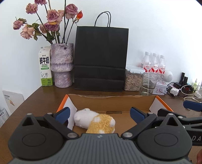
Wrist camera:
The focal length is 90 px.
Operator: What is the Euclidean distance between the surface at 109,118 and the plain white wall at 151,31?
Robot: 58 cm
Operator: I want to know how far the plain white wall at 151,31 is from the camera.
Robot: 47 cm
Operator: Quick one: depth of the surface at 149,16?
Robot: 43 cm
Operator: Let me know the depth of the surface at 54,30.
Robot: 33 cm
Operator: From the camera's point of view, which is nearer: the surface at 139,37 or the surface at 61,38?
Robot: the surface at 61,38
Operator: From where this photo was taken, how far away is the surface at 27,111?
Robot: 28 cm
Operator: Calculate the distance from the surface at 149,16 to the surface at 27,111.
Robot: 84 cm
